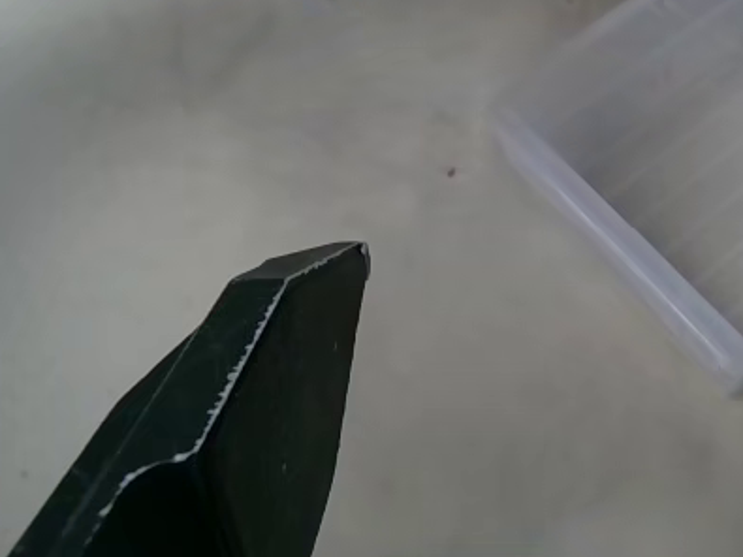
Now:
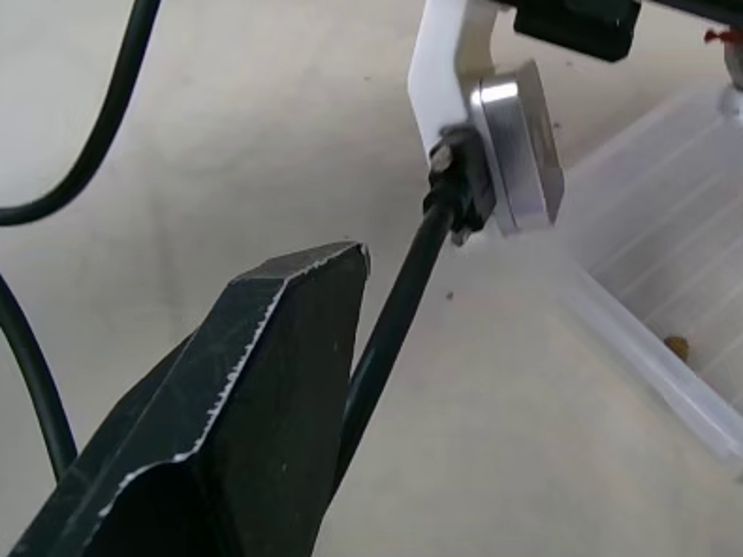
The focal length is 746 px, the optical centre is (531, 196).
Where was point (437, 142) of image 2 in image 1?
moved
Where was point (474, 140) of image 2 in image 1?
moved
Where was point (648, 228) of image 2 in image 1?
[646, 119]
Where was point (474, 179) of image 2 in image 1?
moved
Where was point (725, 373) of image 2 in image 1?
[721, 281]
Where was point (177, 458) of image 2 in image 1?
on the gripper
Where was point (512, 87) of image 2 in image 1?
moved
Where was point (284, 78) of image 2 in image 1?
out of view
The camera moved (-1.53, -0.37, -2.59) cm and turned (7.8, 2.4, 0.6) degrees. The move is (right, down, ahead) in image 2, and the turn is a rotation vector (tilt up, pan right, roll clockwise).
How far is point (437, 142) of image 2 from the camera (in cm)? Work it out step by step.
Match in image 1: it moved, so can't triangulate
Estimated depth ≈ 16.4 cm
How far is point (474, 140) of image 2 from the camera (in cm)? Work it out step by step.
Match in image 1: it moved, so can't triangulate
Estimated depth ≈ 16.1 cm
